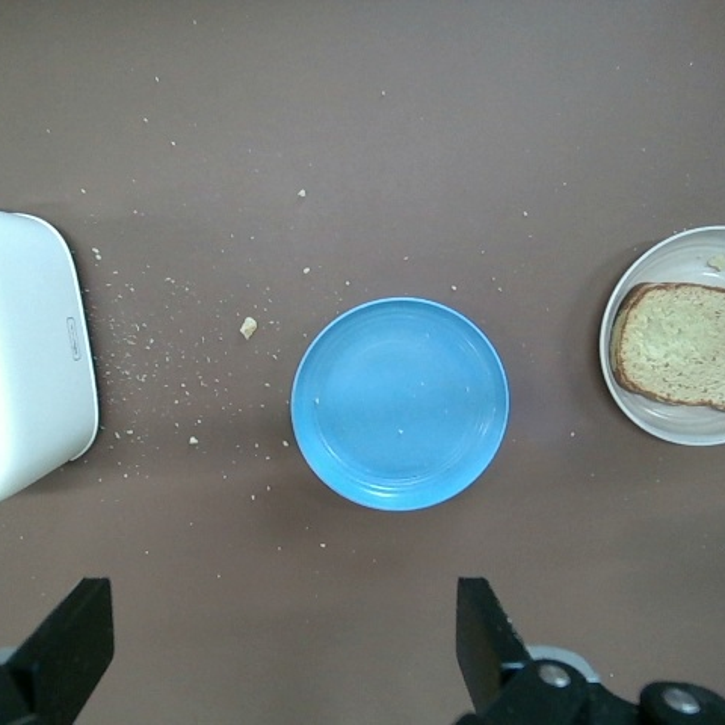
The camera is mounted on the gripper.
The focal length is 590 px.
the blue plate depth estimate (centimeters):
55
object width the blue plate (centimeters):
20
